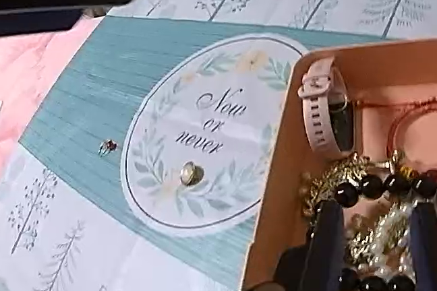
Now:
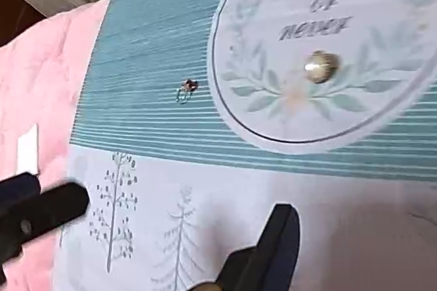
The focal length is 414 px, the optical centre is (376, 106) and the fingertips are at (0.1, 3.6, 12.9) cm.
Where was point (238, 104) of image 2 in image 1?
[134, 176]
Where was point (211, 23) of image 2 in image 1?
[141, 103]
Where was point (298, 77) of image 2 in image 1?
[175, 175]
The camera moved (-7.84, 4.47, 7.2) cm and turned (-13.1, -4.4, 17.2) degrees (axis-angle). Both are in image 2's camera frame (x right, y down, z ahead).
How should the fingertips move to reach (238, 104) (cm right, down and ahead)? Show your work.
Match in image 1: (134, 176)
Lens distortion: too large to triangulate
Depth: about 26.9 cm
Right of the camera: about -9.3 cm
Down from the camera: about -0.1 cm
From the fingertips = (right, down, depth) - fingertips = (-9.3, -0.1, 26.9) - (0.1, 3.6, 12.9) = (-9.4, -3.7, 14.0) cm
If I closed now, would that point be between the fingertips? no
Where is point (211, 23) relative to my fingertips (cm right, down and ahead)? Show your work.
Match in image 1: (141, 103)
Lens distortion: too large to triangulate
Depth: about 31.1 cm
Right of the camera: about -13.3 cm
Down from the camera: about -6.8 cm
From the fingertips = (right, down, depth) - fingertips = (-13.3, -6.8, 31.1) - (0.1, 3.6, 12.9) = (-13.4, -10.4, 18.2) cm
If I closed now, would that point be between the fingertips? no
